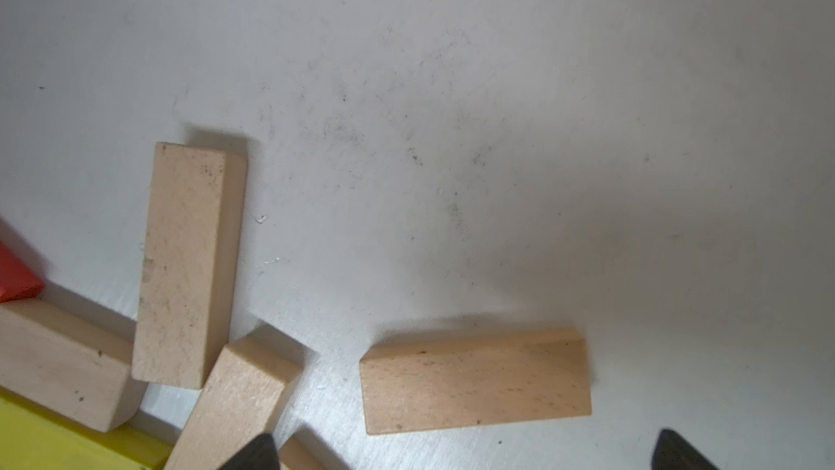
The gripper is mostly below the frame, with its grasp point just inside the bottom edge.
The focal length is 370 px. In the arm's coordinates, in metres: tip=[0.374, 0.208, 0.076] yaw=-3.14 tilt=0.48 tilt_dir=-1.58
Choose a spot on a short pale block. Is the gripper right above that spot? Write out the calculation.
Short pale block: pixel (473, 380)
Where the gripper would land: (454, 382)
Offset right in the image: about 0.008 m
Offset up in the image: about 0.000 m
Image right, in the arm's axes = (cos(yaw), sin(yaw)) = (cos(-3.14), sin(-3.14)) = (-1.000, -0.002)
Image up, in the arm's axes = (-sin(yaw), cos(yaw)) = (0.002, -1.000)
Move = offset right * image right + offset up * image up = 0.008 * (-1.000, -0.002) + 0.000 * (0.002, -1.000) = (-0.008, 0.000) m
Goal = tip + move = (0.374, 0.208) + (-0.008, 0.000) = (0.366, 0.208) m
Distance to move = sqrt((-0.008)^2 + 0.000^2) = 0.008 m
Lined up (within 0.02 m)? 0.008 < 0.02, so yes
